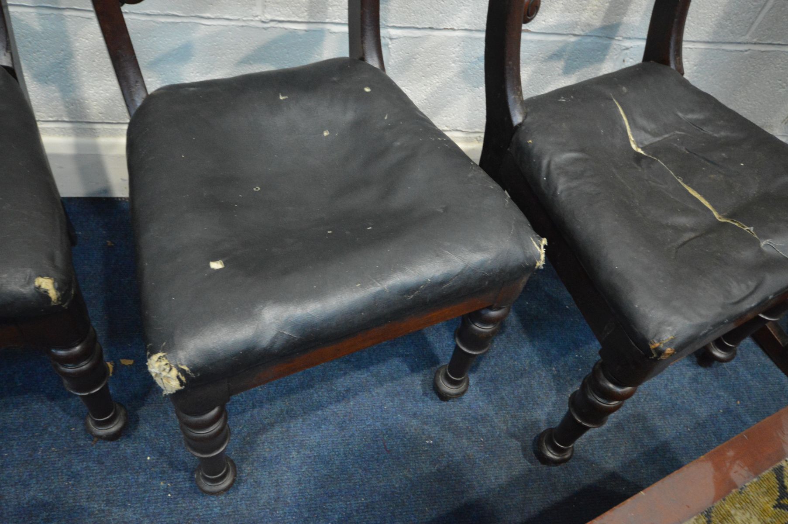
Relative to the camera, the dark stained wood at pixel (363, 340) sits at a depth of 95.5 centimetres.
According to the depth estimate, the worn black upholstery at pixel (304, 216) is 99.9 centimetres from the camera.
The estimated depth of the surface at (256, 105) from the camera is 108.6 centimetres.
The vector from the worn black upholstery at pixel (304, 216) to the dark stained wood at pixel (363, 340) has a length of 18.3 centimetres.
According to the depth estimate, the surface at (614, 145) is 113.3 centimetres from the camera.
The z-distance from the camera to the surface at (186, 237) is 90.4 centimetres.
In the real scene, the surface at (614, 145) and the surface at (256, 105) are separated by 53.0 centimetres, point to point.
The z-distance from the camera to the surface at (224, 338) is 82.8 centimetres.
